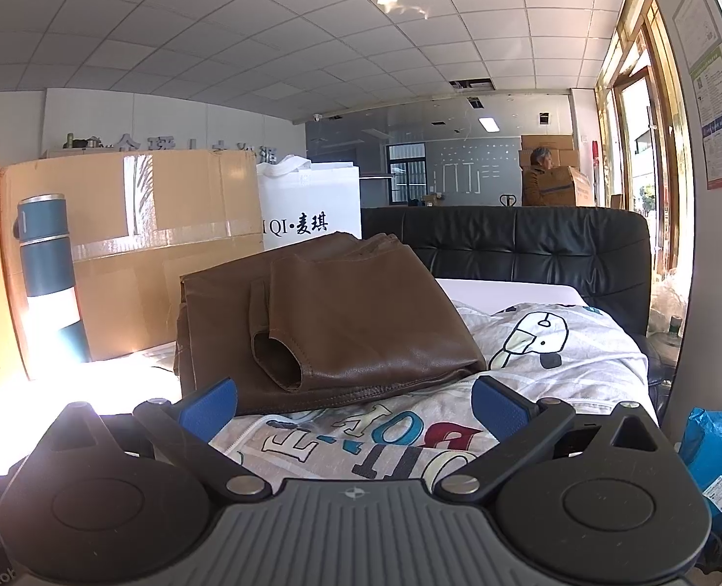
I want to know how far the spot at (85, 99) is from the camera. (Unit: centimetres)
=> ~261.2 centimetres.
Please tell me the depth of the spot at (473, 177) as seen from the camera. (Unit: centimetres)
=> ~504.2 centimetres.
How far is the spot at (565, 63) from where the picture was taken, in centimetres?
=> ~303.6 centimetres.
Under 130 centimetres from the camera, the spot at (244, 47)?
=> No.
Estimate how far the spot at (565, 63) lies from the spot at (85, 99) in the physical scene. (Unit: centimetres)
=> ~528.2 centimetres.
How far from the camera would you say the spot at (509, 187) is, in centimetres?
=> ~490.9 centimetres.
